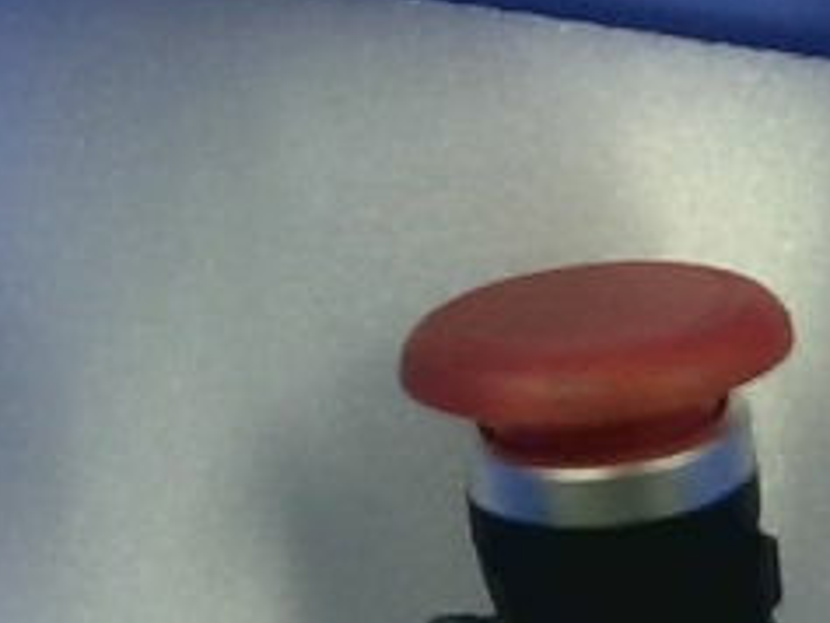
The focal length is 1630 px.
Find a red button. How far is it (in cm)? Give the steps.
Position in the image: (600, 348)
Opposite edges: (400, 364), (775, 364)
Apparent size = 775 − 400 = 375 px
True size ≈ 3.7 cm
Distance from the camera = focal length × true size ÷ apparent size = 1630 × 3.7 ÷ 375 = 16.1 cm
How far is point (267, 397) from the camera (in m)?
0.18
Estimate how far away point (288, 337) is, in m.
0.18
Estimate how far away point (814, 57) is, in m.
0.18
